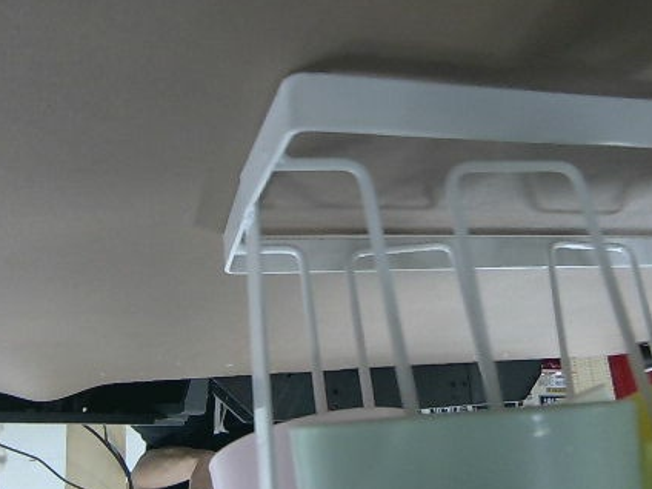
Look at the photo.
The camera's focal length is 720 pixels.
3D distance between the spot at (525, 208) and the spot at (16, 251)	19.7 centimetres
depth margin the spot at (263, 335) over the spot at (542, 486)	8.6 centimetres
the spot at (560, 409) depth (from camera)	12.7 centimetres
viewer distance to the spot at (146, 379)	69.7 centimetres
